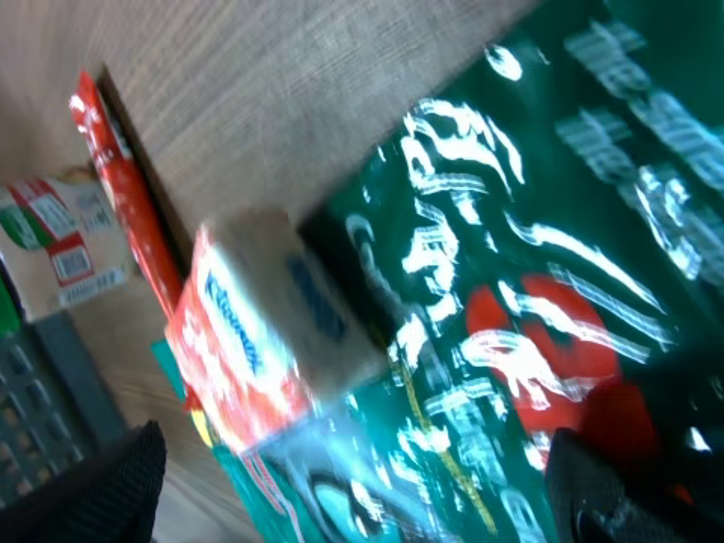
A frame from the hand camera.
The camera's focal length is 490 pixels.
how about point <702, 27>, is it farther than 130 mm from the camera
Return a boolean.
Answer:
false
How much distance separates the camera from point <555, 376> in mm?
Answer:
Point <555, 376> sits about 104 mm away.
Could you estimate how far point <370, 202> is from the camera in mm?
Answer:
Somewhere near 124 mm.
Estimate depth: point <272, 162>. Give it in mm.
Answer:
Its depth is about 150 mm.
